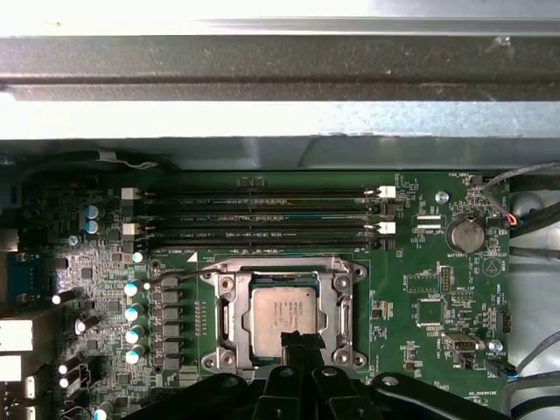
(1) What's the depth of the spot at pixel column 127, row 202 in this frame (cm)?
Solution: 20.2
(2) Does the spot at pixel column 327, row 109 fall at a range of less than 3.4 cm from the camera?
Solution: No
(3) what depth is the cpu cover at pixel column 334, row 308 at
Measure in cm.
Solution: 20.9
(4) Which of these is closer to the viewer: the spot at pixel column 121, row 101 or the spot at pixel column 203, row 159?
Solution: spot at pixel column 121, row 101
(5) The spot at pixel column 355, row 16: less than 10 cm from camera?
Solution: No
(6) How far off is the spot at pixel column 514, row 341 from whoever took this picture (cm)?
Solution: 23.3
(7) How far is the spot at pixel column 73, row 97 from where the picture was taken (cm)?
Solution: 6.4
